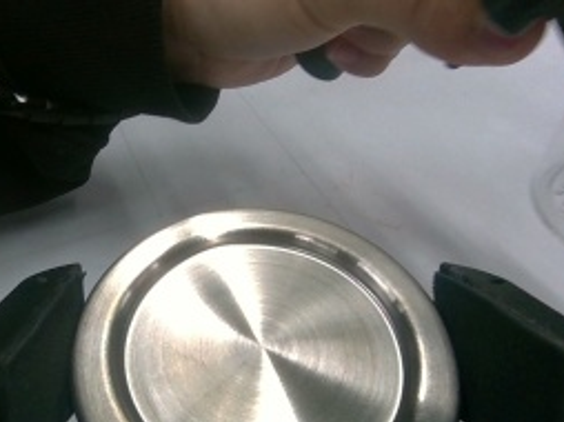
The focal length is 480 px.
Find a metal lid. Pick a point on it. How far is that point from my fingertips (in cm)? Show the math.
Where the fingertips would meet: pixel (252, 294), depth ≈ 11.2 cm
Metal lid: pixel (265, 376), depth ≈ 7.9 cm
Forward = object depth − fingertip depth = 7.9 − 11.2 = -3.3 cm
Right of the fingertips ≈ 0.0 cm
Down from the fingertips ≈ 1.2 cm
Total distance = √(forward² + right² + down²) = √((-3.3)² + 0.0² + 1.2²) = 3.5 cm
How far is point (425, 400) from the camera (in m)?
0.077
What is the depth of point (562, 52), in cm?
37.3
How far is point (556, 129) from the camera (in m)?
0.311
